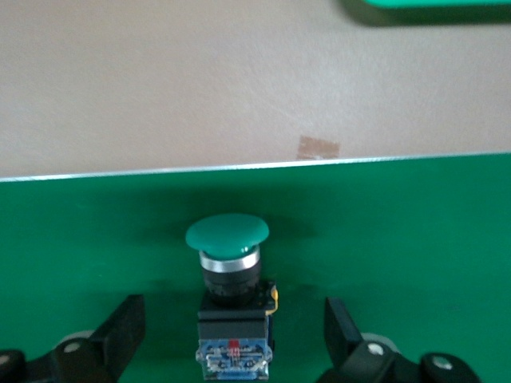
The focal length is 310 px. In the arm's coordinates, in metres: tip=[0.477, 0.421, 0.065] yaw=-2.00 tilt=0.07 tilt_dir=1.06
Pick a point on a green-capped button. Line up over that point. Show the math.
Green-capped button: pixel (230, 275)
Going straight down, the gripper lands at: (237, 305)
Gap right in the image ≈ 0.000 m
Gap up in the image ≈ 0.025 m
Image right, in the arm's axes = (cos(yaw), sin(yaw)) = (cos(-2.00), sin(-2.00)) = (-0.416, -0.909)
Image up, in the arm's axes = (-sin(yaw), cos(yaw)) = (0.909, -0.416)
Move = gap right × image right + gap up × image up = 0.000 × (-0.416, -0.909) + 0.025 × (0.909, -0.416) = (0.023, -0.010) m
New position = tip + move = (0.477, 0.421) + (0.023, -0.010) = (0.500, 0.411) m
Length of the move = √(0.023² + (-0.010)²) = 0.025 m
Already lined up (within 0.02 m)? 0.025 ≥ 0.02, so no
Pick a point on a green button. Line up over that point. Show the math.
Green button: pixel (228, 236)
Going straight down, the gripper lands at: (237, 305)
Gap right in the image ≈ -0.001 m
Gap up in the image ≈ 0.041 m
Image right, in the arm's axes = (cos(yaw), sin(yaw)) = (cos(-2.00), sin(-2.00)) = (-0.416, -0.909)
Image up, in the arm's axes = (-sin(yaw), cos(yaw)) = (0.909, -0.416)
Move = gap right × image right + gap up × image up = -0.001 × (-0.416, -0.909) + 0.041 × (0.909, -0.416) = (0.038, -0.016) m
New position = tip + move = (0.477, 0.421) + (0.038, -0.016) = (0.515, 0.405) m
Length of the move = √(0.038² + (-0.016)²) = 0.041 m
Already lined up (within 0.02 m)? 0.041 ≥ 0.02, so no
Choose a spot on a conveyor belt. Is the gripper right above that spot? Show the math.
Conveyor belt: pixel (399, 207)
Going straight down, the gripper lands at: (237, 305)
Gap right in the image ≈ 0.081 m
Gap up in the image ≈ 0.053 m
Image right, in the arm's axes = (cos(yaw), sin(yaw)) = (cos(-2.00), sin(-2.00)) = (-0.416, -0.909)
Image up, in the arm's axes = (-sin(yaw), cos(yaw)) = (0.909, -0.416)
Move = gap right × image right + gap up × image up = 0.081 × (-0.416, -0.909) + 0.053 × (0.909, -0.416) = (0.014, -0.096) m
New position = tip + move = (0.477, 0.421) + (0.014, -0.096) = (0.491, 0.325) m
Length of the move = √(0.014² + (-0.096)²) = 0.097 m
Lined up (within 0.02 m)? 0.097 ≥ 0.02, so no
